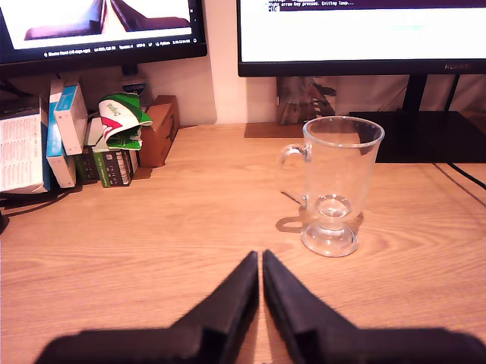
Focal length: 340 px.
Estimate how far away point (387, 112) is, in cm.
61.2
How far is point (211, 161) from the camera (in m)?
0.481
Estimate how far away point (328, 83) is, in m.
0.578
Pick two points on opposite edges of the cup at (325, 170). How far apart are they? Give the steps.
Actual size ≈ 12.5 cm
Opposite edges: (307, 246), (338, 116)
Size in pixels = √((338 − 307)² + (246 − 116)²) = 134 px
